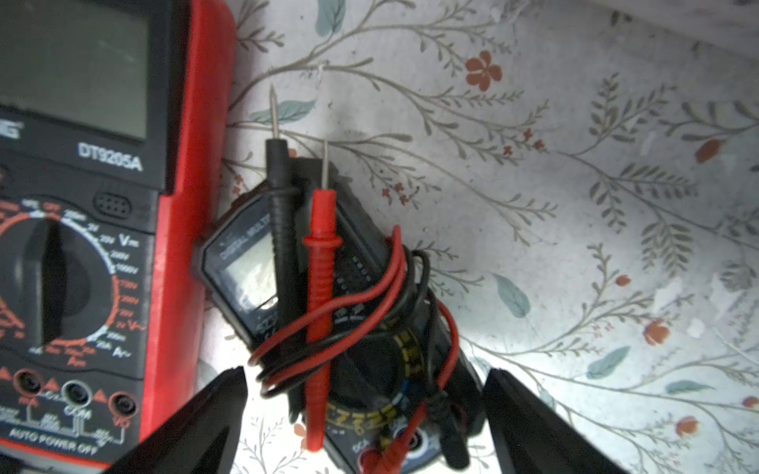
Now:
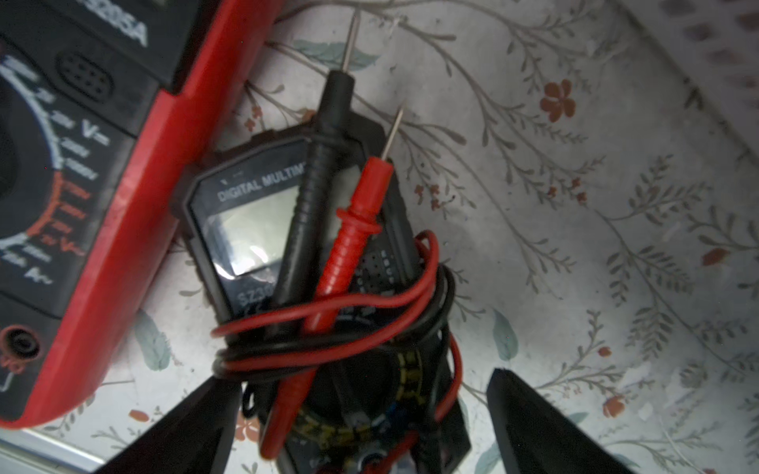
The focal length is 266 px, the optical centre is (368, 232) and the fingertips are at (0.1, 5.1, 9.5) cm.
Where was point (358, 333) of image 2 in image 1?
[353, 328]
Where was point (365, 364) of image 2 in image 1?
[371, 353]
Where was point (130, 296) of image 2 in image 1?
[188, 351]
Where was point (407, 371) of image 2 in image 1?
[407, 350]
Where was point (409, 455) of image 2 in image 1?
[426, 420]
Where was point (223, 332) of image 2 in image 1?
[255, 359]
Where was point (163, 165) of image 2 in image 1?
[178, 247]
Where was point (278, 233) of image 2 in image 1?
[269, 270]
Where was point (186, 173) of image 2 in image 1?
[194, 247]
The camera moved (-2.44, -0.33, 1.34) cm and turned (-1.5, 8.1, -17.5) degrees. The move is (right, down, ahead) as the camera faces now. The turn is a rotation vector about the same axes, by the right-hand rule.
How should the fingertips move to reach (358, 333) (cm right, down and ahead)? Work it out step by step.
Match in image 1: (353, 328)
Lens distortion: small
Corrected for the turn = (353, 328) rotated by (1.5, -8.1, 17.5) degrees = (288, 308)
Parallax in x = 288 - 358 = -70 px
Pixels from centre = 288 - 368 = -80 px
Depth = (focal length × move right - pixels from centre × move ahead) / parallax = (266 × (-2.44) - (-80) × 1.34) / (-70) = (-649.04 - (-107.2)) / (-70) = -541.84 / (-70) = 7.7 cm
Right of the camera ≈ -0.3 cm
Down from the camera ≈ 2.7 cm
Offset = (right, down, depth) - fingertips = (-0.3, 2.7, 7.7) - (0.1, 5.1, 9.5) = (-0.4, -2.4, -1.8) cm
Would the fingertips close on that exact spot? no
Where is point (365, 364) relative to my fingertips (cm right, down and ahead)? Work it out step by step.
Match in image 1: (371, 353)
Lens distortion: small
Corrected for the turn = (371, 353) rotated by (1.5, -8.1, 17.5) degrees = (298, 336)
Parallax in x = 298 - 365 = -67 px
Pixels from centre = 298 - 368 = -70 px
Depth = (focal length × move right - pixels from centre × move ahead) / parallax = (266 × (-2.44) - (-70) × 1.34) / (-67) = (-649.04 - (-93.8)) / (-67) = -555.24 / (-67) = 8.3 cm
Right of the camera ≈ -0.1 cm
Down from the camera ≈ 3.8 cm
Offset = (right, down, depth) - fingertips = (-0.1, 3.8, 8.3) - (0.1, 5.1, 9.5) = (-0.2, -1.3, -1.2) cm
Would the fingertips close on that exact spot? maybe
